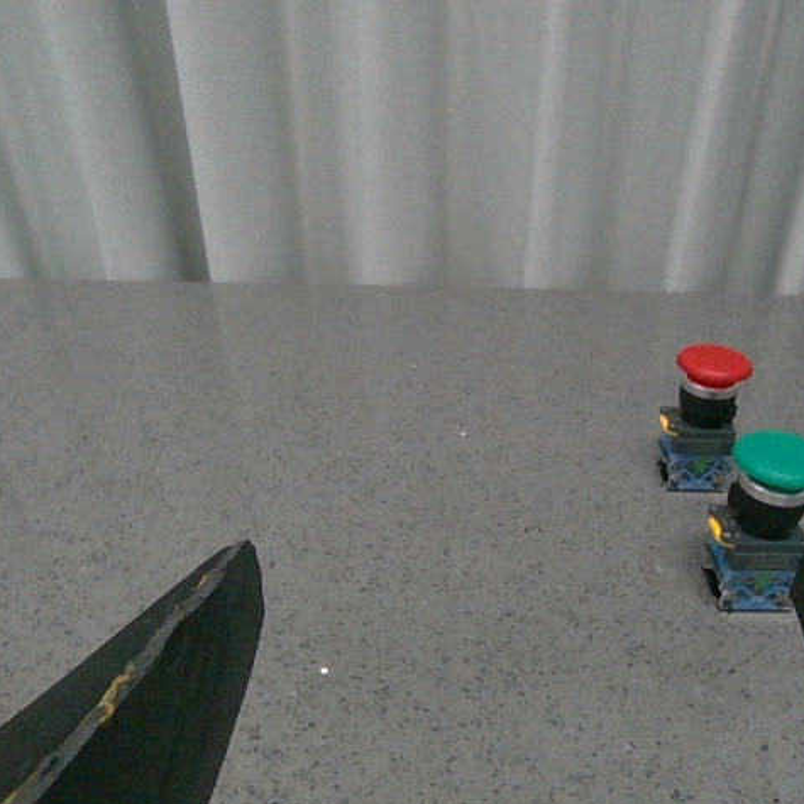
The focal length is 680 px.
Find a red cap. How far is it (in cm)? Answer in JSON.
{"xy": [711, 364], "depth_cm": 34.6}
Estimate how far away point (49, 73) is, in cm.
59.7
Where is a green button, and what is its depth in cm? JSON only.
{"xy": [782, 461], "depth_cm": 26.6}
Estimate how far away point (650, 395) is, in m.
0.477
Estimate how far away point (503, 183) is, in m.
0.635
